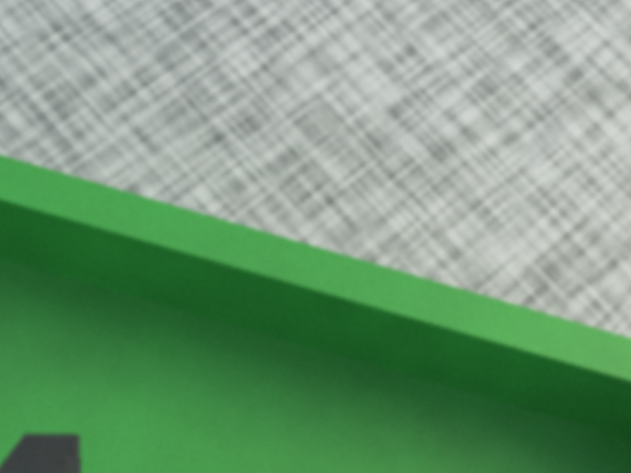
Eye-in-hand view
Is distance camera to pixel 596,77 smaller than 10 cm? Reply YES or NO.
NO

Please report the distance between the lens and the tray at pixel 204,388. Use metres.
The tray at pixel 204,388 sits about 0.215 m away.

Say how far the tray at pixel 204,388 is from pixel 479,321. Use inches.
Somewhere around 2.1 in.

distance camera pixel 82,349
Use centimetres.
It's 21.4 cm away.

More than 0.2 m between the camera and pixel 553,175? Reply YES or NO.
YES

